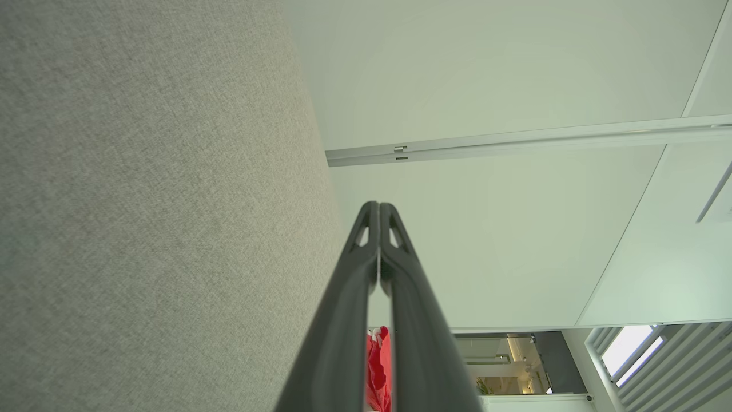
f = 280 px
Input: Distance of point 621,137 from the lens?
(A) 379 mm
(B) 673 mm
(C) 1196 mm
Output: (B) 673 mm
Input: Please report the distance between the lens and point 62,265.
(A) 173 mm
(B) 108 mm
(C) 278 mm
Output: (B) 108 mm
Input: Could you tell me how far apart point 458,116 and point 62,265 really are?
(A) 218 mm
(B) 1325 mm
(C) 725 mm
(D) 397 mm
Output: (C) 725 mm
Input: Judging from the image, how far is point 621,137 from point 129,280?
(A) 952 mm
(B) 1472 mm
(C) 3518 mm
(D) 2275 mm
Output: (A) 952 mm
